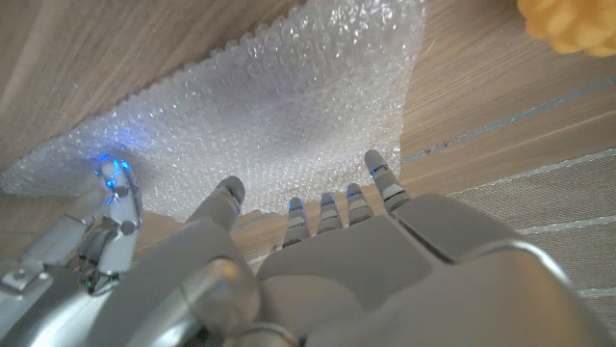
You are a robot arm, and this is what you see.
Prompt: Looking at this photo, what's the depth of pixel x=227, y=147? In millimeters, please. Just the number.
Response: 233

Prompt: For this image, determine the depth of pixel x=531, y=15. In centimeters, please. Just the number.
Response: 12

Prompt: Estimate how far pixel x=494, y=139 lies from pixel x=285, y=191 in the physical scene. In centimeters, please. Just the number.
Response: 32

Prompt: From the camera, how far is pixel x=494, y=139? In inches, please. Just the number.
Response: 13

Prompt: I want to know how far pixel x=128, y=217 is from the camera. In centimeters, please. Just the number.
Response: 20

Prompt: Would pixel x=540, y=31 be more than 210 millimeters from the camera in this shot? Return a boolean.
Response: false

